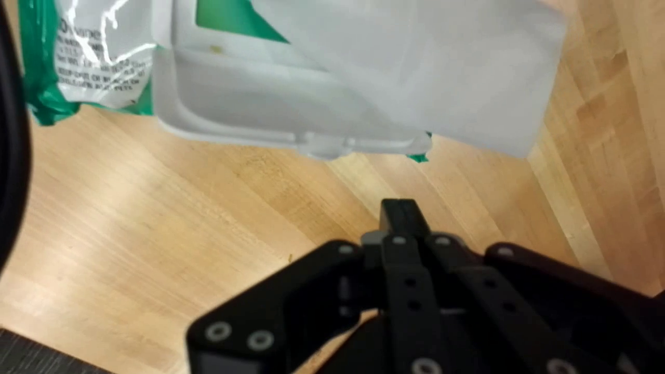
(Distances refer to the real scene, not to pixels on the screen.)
how far the spot at (511,161) from the spot at (544,193)
Reply in plain English.
6.0 cm
the spot at (544,193) further than 30 cm from cam
True or false?
true
Ranking the spot at (494,251) and the spot at (511,161) by distance from the camera, which comes out farther? Reply in plain English.
That's the spot at (511,161).
Next: the spot at (99,354) or the spot at (154,76), which is closer to the camera? Reply in plain English.
The spot at (154,76) is nearer the lens.
The spot at (215,256) is how far from the camera? Reply in plain English.
30.2 cm or so.
